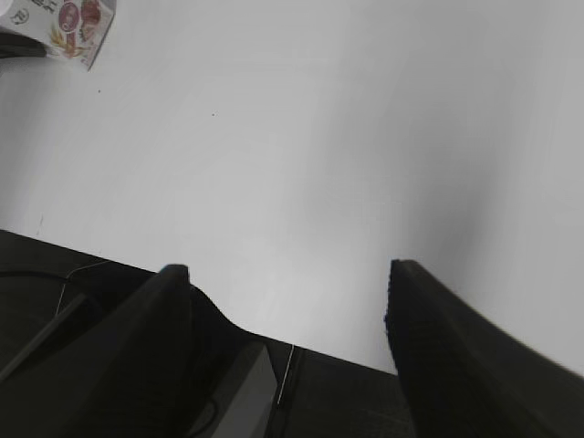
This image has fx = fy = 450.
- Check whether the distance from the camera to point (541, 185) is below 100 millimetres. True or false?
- False
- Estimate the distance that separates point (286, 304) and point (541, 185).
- I'd say 199 millimetres.
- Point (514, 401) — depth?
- Around 63 millimetres.
